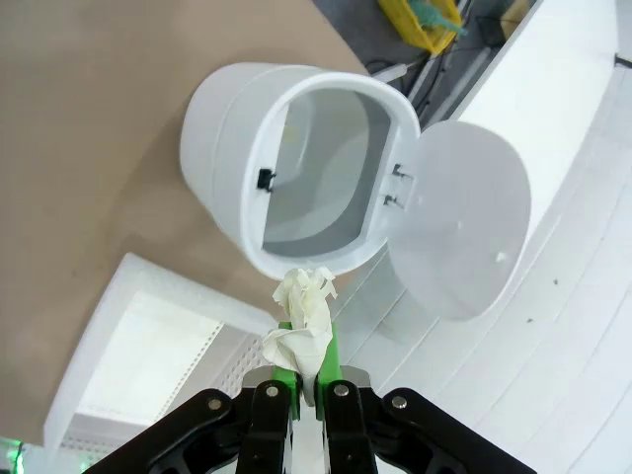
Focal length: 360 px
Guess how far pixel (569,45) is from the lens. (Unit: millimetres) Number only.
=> 597
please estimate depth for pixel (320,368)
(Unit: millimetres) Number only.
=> 118
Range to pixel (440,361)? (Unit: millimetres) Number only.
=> 1261
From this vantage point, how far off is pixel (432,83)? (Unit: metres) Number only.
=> 1.618
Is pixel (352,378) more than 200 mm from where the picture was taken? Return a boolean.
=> False
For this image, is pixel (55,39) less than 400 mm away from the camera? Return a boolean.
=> True
